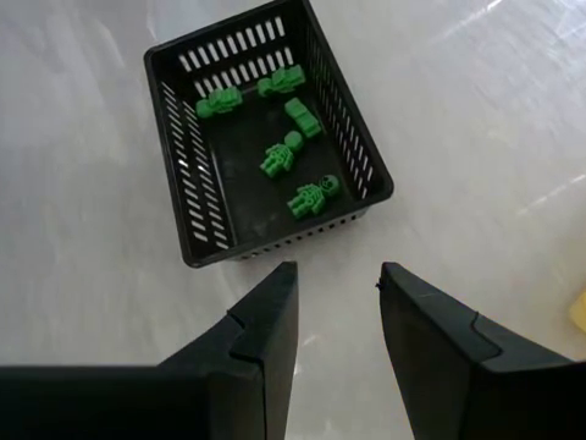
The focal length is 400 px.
i need the depth for the black basket at 368,154
[m]
0.210 meters
i need the depth for pixel 120,45
[m]
0.347 meters
i need the depth for pixel 457,147
[m]
0.255 meters
i need the depth for pixel 145,147
[m]
0.303 meters
i need the depth for pixel 503,34
[m]
0.277 meters
